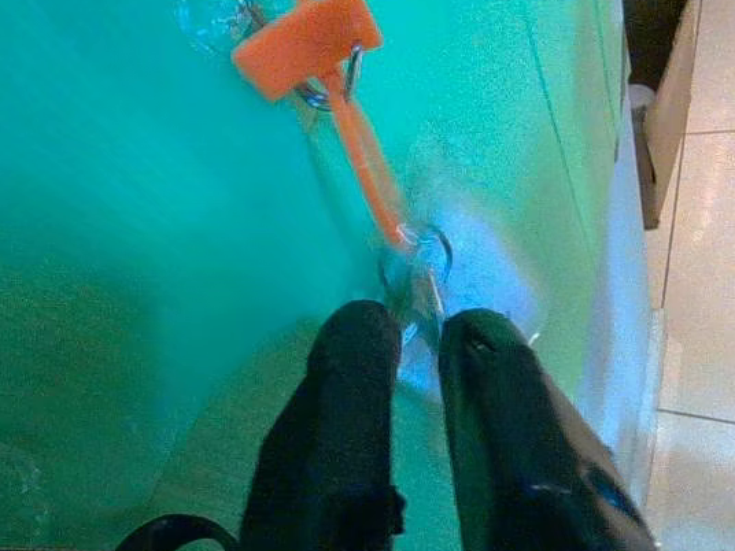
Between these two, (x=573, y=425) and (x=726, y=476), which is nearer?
(x=573, y=425)

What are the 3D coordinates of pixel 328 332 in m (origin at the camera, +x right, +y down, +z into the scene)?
(-0.006, 0.009, 0.086)

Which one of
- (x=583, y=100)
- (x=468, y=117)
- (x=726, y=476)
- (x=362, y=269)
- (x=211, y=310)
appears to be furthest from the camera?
(x=726, y=476)

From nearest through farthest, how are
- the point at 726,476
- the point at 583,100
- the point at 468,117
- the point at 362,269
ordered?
the point at 362,269 → the point at 468,117 → the point at 583,100 → the point at 726,476

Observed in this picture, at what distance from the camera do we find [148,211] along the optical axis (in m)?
0.08

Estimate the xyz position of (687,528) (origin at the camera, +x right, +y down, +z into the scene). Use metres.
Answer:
(0.432, 0.342, 0.743)

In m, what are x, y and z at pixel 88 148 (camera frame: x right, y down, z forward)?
(-0.037, -0.017, 0.074)

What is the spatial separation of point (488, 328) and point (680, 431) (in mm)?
856

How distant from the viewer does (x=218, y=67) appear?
0.09 metres

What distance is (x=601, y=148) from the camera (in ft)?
1.17

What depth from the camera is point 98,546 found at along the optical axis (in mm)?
80

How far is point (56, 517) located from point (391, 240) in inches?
3.18

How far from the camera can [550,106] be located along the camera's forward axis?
246mm

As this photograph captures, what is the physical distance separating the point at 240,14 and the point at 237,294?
0.149 feet

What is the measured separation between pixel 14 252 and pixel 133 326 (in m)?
0.02

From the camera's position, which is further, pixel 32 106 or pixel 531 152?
pixel 531 152

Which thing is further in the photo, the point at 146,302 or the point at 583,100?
the point at 583,100

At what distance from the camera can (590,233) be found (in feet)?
1.11

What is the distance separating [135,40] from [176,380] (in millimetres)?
50

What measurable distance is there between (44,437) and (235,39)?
6.6 centimetres

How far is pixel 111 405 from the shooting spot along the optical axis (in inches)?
3.16

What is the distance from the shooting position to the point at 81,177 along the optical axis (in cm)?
7.3

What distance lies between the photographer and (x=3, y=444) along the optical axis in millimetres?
71
